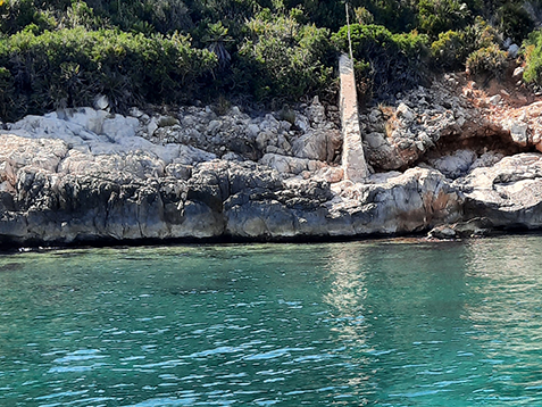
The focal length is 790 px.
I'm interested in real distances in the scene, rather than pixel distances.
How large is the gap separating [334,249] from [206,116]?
8.56 m

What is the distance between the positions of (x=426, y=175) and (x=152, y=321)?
1243cm

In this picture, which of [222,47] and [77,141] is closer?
[77,141]

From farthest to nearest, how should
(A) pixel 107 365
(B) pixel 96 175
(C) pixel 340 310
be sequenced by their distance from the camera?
(B) pixel 96 175 > (C) pixel 340 310 > (A) pixel 107 365

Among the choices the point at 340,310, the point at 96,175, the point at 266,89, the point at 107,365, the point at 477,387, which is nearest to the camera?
the point at 477,387

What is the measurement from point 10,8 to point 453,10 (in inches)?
686

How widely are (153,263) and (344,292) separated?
6670 mm

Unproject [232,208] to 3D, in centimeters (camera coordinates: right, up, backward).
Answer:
(-114, -16, -2417)

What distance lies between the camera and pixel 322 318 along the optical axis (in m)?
13.8

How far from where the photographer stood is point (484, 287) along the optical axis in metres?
15.7

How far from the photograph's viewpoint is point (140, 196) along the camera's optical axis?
2411 cm

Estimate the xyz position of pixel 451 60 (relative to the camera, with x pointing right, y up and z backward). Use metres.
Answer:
(7.27, 5.76, -31.05)

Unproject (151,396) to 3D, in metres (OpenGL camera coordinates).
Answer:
(-1.44, -2.35, -9.86)

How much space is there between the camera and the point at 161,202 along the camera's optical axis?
79.6 feet

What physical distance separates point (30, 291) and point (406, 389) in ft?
33.9

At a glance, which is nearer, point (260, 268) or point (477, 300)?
point (477, 300)

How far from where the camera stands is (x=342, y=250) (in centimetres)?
2185

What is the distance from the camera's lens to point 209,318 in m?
14.2

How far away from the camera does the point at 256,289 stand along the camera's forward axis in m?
16.8

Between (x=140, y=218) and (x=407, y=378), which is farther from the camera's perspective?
(x=140, y=218)

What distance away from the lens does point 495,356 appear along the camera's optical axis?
10707 mm

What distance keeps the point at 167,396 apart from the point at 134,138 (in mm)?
17712

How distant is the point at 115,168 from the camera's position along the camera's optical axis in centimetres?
2433
